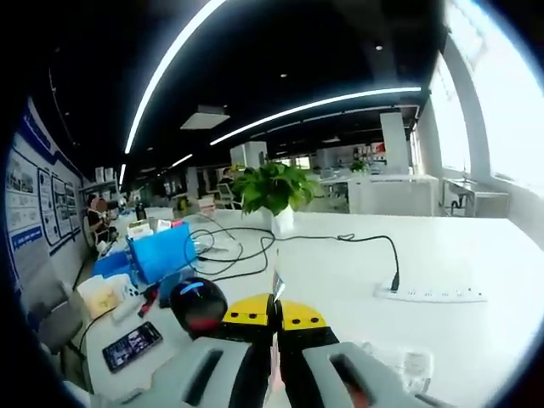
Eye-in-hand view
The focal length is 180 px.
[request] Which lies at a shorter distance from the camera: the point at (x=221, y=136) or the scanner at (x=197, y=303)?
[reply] The scanner at (x=197, y=303).
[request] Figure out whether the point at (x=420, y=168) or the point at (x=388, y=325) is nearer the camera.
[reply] The point at (x=388, y=325).
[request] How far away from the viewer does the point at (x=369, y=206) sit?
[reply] Roughly 926 millimeters.
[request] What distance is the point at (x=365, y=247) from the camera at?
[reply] Roughly 530 millimeters.
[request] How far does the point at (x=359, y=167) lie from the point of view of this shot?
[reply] Roughly 3474 millimeters.
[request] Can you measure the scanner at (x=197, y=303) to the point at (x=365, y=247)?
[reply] Roughly 503 millimeters.
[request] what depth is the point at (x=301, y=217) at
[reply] Roughly 994 millimeters.
